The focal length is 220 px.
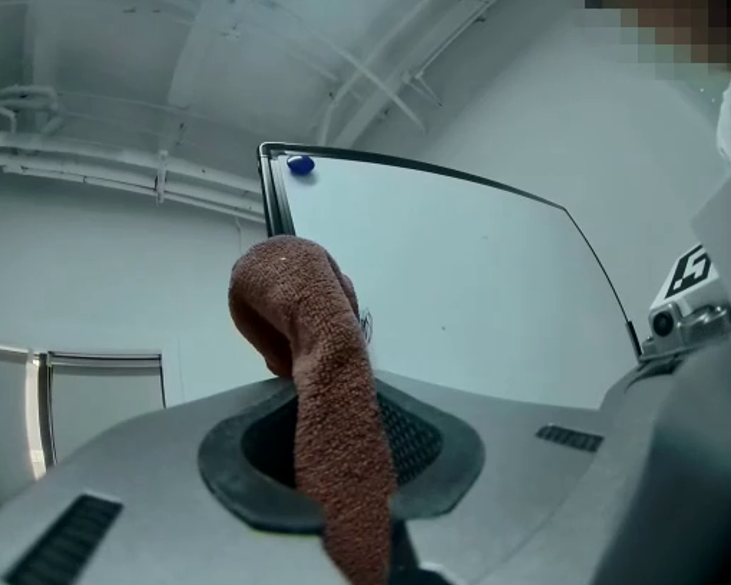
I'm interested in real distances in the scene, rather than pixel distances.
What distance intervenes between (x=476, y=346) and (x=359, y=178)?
21.4cm

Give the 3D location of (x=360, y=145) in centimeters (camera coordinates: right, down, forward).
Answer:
(-1.3, -156.7, 200.4)

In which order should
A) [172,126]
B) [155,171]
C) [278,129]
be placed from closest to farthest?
1. [155,171]
2. [172,126]
3. [278,129]

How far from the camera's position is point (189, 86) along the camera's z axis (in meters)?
0.852

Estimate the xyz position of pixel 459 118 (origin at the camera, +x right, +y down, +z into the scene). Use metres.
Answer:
(0.774, -1.301, 1.314)

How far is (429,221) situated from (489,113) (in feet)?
5.626

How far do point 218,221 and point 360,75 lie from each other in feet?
5.714

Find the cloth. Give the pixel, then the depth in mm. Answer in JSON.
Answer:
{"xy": [323, 389], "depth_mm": 67}

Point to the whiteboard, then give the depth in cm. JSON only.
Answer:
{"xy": [460, 287], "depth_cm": 21.7}

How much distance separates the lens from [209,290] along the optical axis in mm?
1263

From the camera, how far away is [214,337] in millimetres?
1194

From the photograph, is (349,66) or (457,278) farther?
(349,66)

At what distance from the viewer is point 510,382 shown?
0.196 metres

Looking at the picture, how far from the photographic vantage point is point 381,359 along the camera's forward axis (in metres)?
0.153

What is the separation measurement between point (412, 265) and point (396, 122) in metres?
2.175

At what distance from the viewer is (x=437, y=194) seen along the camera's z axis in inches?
11.11

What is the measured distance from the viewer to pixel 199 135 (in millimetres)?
1254

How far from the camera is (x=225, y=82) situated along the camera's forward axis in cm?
99.0

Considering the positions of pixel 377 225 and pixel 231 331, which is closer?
pixel 377 225
